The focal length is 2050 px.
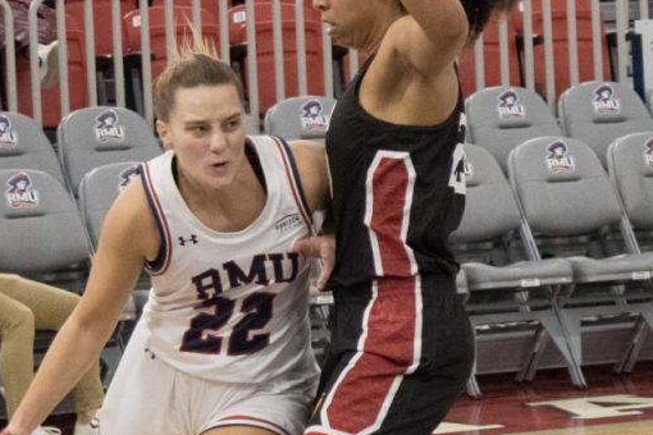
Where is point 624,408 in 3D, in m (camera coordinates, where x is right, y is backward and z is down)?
(1.27, -8.71, 0.82)

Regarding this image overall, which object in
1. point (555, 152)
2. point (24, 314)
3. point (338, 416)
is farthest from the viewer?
point (555, 152)

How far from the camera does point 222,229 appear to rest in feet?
12.8

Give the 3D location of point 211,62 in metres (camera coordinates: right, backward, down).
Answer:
(-0.22, -3.94, -0.30)

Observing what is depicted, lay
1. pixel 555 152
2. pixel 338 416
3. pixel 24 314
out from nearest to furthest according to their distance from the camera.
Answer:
pixel 338 416 → pixel 24 314 → pixel 555 152

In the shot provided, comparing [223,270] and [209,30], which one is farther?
[209,30]

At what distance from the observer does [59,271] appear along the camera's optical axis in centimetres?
908

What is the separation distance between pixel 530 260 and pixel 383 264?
19.2 feet

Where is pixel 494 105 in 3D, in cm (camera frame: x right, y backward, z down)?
(82, -998, -54)

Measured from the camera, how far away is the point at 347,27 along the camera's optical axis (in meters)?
3.78

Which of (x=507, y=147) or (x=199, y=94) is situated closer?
(x=199, y=94)

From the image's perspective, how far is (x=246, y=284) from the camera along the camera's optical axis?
3.93m

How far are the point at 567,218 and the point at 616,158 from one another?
44cm

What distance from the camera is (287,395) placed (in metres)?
3.93

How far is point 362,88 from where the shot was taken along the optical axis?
3746 mm

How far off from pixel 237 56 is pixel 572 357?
2442mm

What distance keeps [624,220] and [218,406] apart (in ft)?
20.0

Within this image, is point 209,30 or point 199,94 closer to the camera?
point 199,94

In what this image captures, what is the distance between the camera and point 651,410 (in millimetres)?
8646

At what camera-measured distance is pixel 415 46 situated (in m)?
3.59

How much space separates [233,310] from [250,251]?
0.13 metres

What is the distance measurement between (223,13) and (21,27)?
4.11ft

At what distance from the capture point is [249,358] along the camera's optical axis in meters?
3.95
